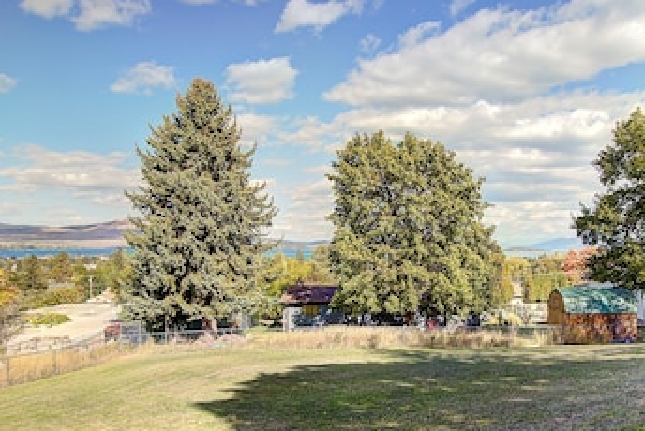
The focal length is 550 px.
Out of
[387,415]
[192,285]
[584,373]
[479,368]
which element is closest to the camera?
[387,415]

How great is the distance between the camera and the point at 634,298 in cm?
2922

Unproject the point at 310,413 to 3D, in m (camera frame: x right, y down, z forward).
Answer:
(-0.19, 3.67, 10.12)

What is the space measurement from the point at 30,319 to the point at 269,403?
5050 centimetres

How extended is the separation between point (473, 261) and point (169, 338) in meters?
17.7

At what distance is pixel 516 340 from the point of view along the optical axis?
2388 centimetres

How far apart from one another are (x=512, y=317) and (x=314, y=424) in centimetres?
4498

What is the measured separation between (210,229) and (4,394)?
13.4m

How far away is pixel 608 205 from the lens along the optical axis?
26.9 m

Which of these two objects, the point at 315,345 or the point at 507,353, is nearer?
the point at 507,353

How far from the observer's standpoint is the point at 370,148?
34.6 meters

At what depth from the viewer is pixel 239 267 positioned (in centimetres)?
2980

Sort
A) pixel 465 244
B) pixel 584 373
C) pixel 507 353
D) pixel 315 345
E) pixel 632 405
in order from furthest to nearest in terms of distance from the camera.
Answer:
pixel 465 244 > pixel 315 345 > pixel 507 353 > pixel 584 373 > pixel 632 405

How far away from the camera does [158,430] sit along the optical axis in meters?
9.65

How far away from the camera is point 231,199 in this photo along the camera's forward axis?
30628 mm

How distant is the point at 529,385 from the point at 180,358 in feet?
45.5

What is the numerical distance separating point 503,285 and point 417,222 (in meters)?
37.3

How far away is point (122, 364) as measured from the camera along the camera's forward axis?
21107mm

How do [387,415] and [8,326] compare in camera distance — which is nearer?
[387,415]

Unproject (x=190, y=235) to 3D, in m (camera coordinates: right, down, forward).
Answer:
(-6.21, 1.05, 28.27)

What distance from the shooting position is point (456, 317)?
35473 mm

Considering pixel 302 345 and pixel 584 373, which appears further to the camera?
pixel 302 345

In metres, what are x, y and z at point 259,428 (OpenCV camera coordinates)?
(-1.01, 3.56, 9.24)
